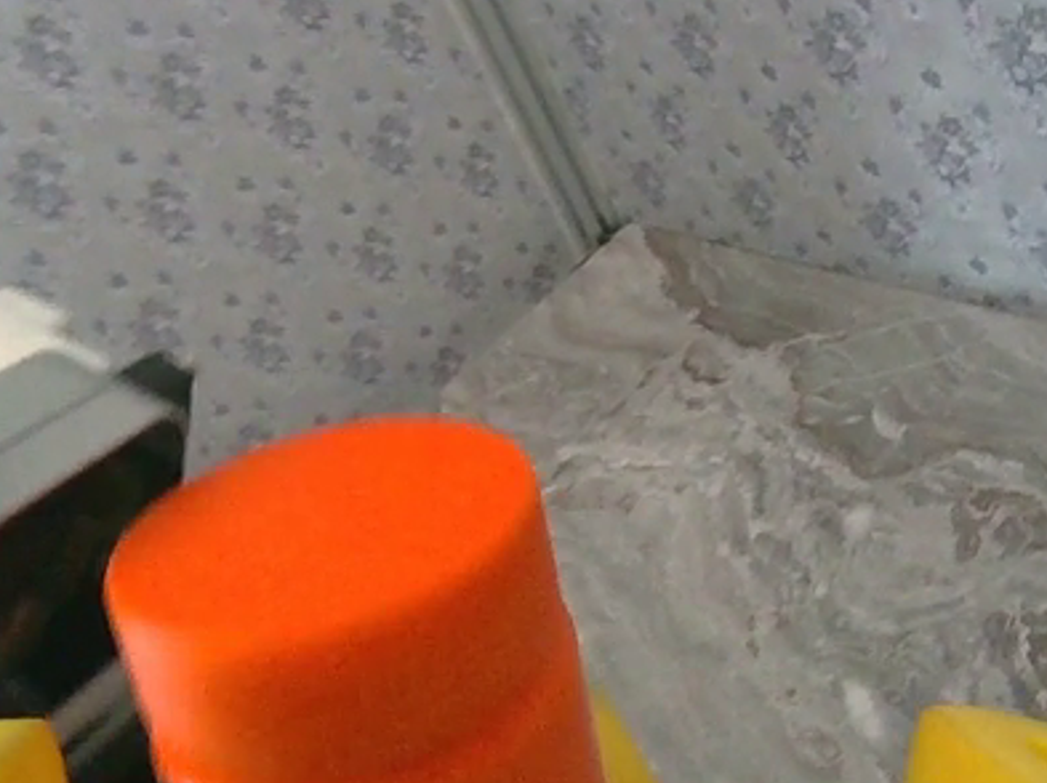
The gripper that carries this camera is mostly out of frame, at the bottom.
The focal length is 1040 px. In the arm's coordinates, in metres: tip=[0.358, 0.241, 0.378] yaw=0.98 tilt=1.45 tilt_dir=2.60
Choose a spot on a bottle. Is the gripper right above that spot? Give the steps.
Bottle: at (368, 720)
Going straight down, the gripper lands: below the image
Gap right in the image ≈ -0.011 m
Gap up in the image ≈ 0.005 m
Image right, in the arm's axes = (cos(yaw), sin(yaw)) = (cos(0.98), sin(0.98)) = (0.557, 0.830)
Image up, in the arm's axes = (-sin(yaw), cos(yaw)) = (-0.830, 0.557)
Move = gap right × image right + gap up × image up = -0.011 × (0.557, 0.830) + 0.005 × (-0.830, 0.557) = (-0.010, -0.006) m
New position = tip + move = (0.358, 0.241) + (-0.010, -0.006) = (0.348, 0.235) m
Length of the move = √((-0.010)² + (-0.006)²) = 0.012 m
Lined up (within 0.02 m)? 0.012 < 0.02, so yes
